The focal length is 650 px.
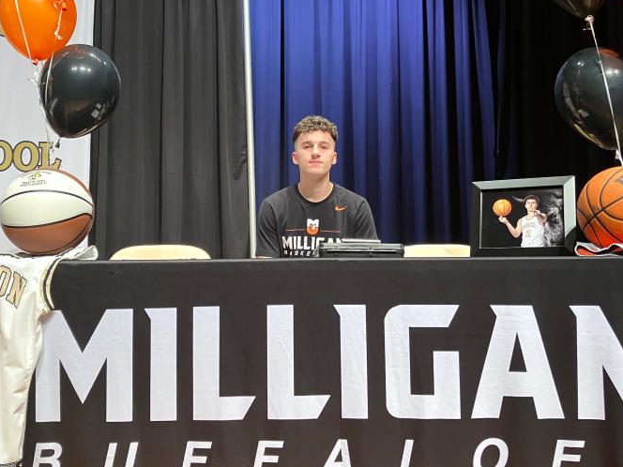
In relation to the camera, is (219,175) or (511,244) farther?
(219,175)

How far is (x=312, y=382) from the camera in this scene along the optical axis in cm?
173

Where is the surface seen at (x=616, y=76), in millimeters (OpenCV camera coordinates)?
(966, -497, 2005)

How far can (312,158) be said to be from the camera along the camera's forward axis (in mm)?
2742

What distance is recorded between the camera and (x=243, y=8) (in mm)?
4264

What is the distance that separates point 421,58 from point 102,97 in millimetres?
3249

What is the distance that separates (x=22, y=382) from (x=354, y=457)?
34.2 inches

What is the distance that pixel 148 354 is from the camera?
68.6 inches

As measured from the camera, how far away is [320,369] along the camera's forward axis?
173cm

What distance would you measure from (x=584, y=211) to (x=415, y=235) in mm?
3143

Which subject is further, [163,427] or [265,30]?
[265,30]

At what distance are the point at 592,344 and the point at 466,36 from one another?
395cm

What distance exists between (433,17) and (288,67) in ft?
4.27

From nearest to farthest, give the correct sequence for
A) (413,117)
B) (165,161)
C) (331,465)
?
(331,465) → (165,161) → (413,117)

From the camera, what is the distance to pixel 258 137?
4.67 metres

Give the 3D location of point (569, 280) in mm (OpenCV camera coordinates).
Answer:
(686, 125, 1715)

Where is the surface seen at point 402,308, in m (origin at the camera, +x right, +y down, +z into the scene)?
(0.24, 0.20, 1.73)

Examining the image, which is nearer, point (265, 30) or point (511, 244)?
point (511, 244)

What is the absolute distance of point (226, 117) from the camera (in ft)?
14.1

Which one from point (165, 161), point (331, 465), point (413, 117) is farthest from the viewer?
point (413, 117)

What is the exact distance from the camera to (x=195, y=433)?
172cm

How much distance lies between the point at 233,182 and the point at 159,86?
81 cm

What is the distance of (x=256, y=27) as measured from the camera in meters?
4.70
